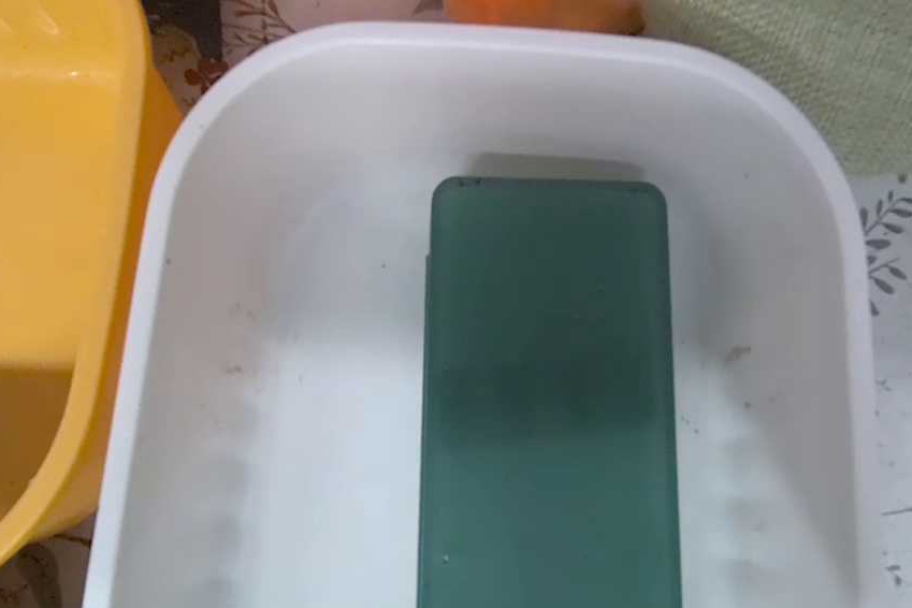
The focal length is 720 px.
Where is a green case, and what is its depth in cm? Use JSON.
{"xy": [551, 511], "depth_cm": 18.0}
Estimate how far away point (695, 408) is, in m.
0.217
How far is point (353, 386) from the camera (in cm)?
22.1
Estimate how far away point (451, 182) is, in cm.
20.1
